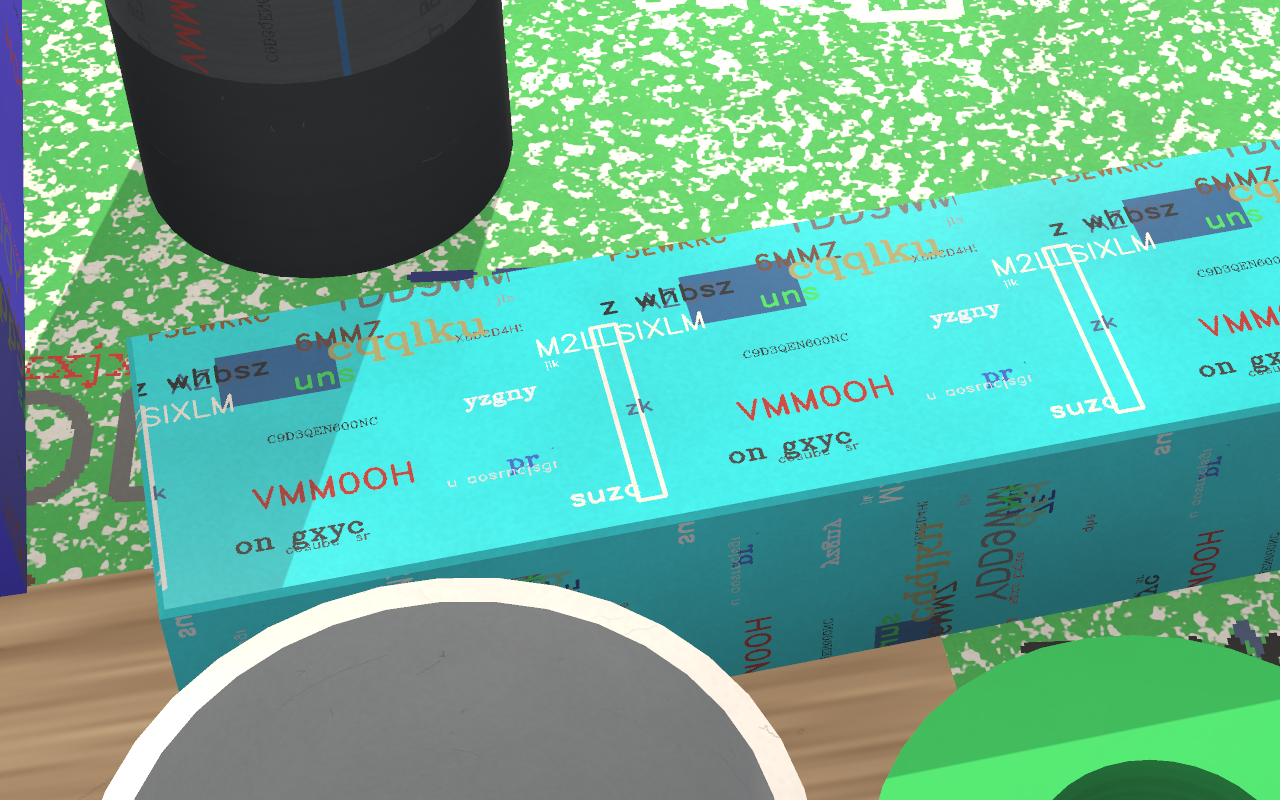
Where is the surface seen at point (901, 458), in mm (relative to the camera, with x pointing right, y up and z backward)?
(33, -7, -329)

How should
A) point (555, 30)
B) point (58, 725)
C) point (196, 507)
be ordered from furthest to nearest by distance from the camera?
point (555, 30)
point (58, 725)
point (196, 507)

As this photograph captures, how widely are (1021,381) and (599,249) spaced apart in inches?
3.61

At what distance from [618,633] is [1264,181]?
14.7 centimetres

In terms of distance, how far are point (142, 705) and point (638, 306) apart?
86 millimetres

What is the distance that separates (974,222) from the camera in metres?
0.356

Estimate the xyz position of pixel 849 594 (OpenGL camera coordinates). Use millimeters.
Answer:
(28, -26, -342)

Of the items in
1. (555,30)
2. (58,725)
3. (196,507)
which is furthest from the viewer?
(555,30)

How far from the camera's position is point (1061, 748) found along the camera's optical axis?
32.0 cm

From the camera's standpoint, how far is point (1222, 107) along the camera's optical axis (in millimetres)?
425

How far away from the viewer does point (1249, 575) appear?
0.359m

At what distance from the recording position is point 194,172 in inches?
15.50

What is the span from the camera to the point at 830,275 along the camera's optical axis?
35.0cm

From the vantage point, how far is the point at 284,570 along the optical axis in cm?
31.9

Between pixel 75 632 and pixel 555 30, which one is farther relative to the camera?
pixel 555 30

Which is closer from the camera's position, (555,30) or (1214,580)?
(1214,580)

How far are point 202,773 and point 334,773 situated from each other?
0.021 m

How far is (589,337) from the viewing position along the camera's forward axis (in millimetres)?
344

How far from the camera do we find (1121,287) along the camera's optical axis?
13.68 inches

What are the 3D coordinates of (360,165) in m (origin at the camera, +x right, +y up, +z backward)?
(-0.042, 0.035, -0.388)

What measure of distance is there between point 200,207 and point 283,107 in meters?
0.030
